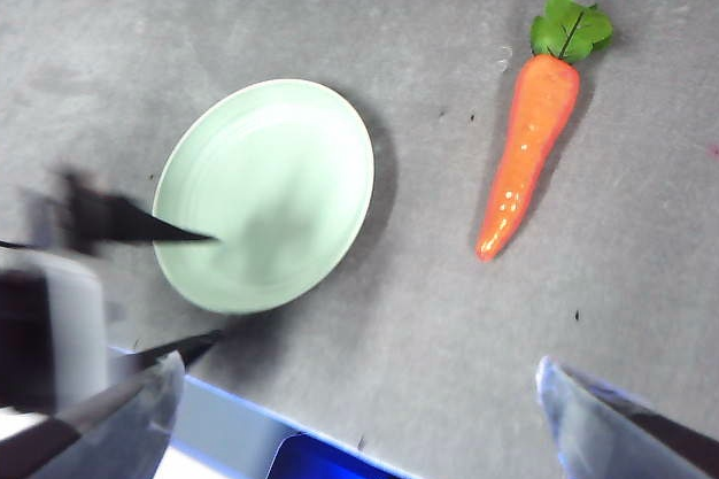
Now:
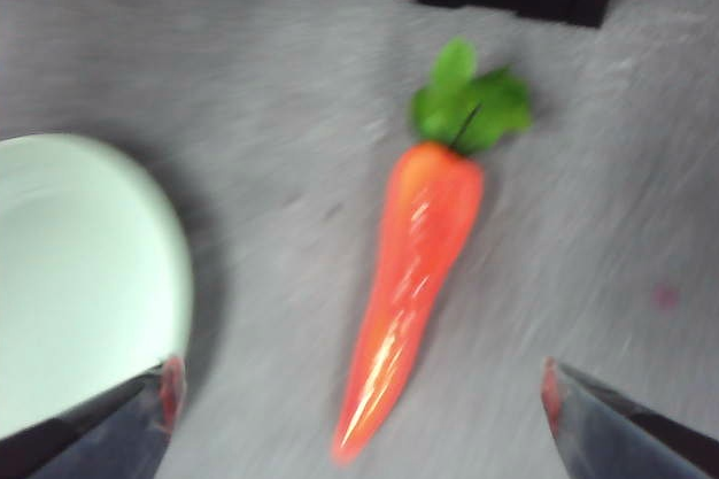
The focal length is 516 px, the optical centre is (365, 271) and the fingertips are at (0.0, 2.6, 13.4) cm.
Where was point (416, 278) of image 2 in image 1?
[533, 143]
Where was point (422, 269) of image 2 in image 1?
[537, 136]
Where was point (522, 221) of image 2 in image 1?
[610, 112]
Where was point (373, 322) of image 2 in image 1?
[503, 175]
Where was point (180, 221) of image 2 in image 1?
[366, 132]
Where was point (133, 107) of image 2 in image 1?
[333, 67]
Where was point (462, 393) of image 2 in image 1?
[566, 224]
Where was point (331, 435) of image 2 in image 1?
[472, 253]
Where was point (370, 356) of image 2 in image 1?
[501, 198]
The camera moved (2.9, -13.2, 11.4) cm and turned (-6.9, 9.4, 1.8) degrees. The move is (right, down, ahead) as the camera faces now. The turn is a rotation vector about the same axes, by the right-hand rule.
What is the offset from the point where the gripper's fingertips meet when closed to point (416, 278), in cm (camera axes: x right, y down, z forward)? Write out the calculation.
In image 1: (533, 143)
Lens distortion: small
Corrected for the turn = (533, 143) rotated by (6.9, -9.4, -1.8) degrees = (443, 77)
Parallax in y = 77 - 278 = -201 px
Pixels from centre = 77 - 271 = -194 px
Depth = (focal length × move down - pixels from centre × move ahead) / parallax = (516 × (-13.2) - (-194) × 11.4) / (-201) = (-6811.2 - (-2211.6)) / (-201) = -4599.6 / (-201) = 22.9 cm
Right of the camera = (x - centre x) × depth / focal length = (416 - 365) × 22.9 / 516 = 2.3 cm
Down from the camera = (y - centre y) × depth / focal length = (278 - 271) × 22.9 / 516 = 0.3 cm
Offset = (right, down, depth) - fingertips = (2.3, 0.3, 22.9) - (0.0, 2.6, 13.4) = (2.3, -2.3, 9.5) cm
Would closing now pinch that exact spot? no
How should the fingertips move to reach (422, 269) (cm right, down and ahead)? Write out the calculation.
In image 1: (537, 136)
Lens distortion: small
Corrected for the turn = (537, 136) rotated by (6.9, -9.4, -1.8) degrees = (447, 70)
Parallax in y = 70 - 269 = -199 px
Pixels from centre = 70 - 271 = -201 px
Depth = (focal length × move down - pixels from centre × move ahead) / parallax = (516 × (-13.2) - (-201) × 11.4) / (-199) = (-6811.2 - (-2291.4)) / (-199) = -4519.8 / (-199) = 22.7 cm
Right of the camera = (x - centre x) × depth / focal length = (422 - 365) × 22.7 / 516 = 2.5 cm
Down from the camera = (y - centre y) × depth / focal length = (269 - 271) × 22.7 / 516 = -0.1 cm
Offset = (right, down, depth) - fingertips = (2.5, -0.1, 22.7) - (0.0, 2.6, 13.4) = (2.5, -2.7, 9.3) cm
Would closing now pinch that exact spot? no
